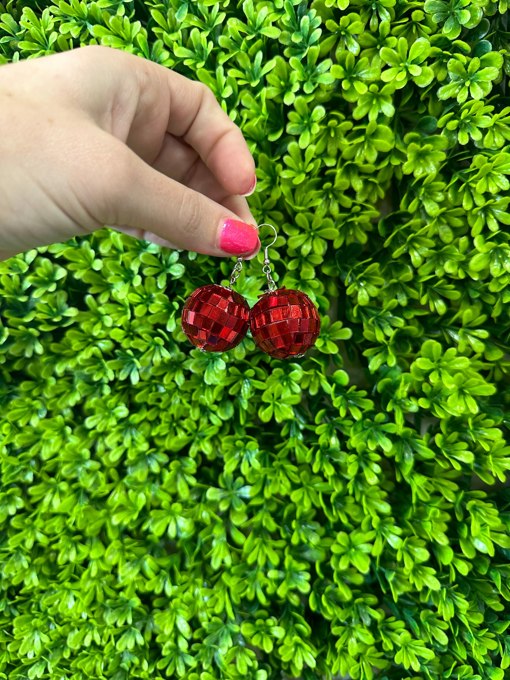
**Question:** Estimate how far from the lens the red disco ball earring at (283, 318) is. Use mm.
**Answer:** Approximately 181 mm.

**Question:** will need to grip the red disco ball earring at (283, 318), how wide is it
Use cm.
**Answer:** Approximately 2.6 cm.

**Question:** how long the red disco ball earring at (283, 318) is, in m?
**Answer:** Approximately 0.052 m.

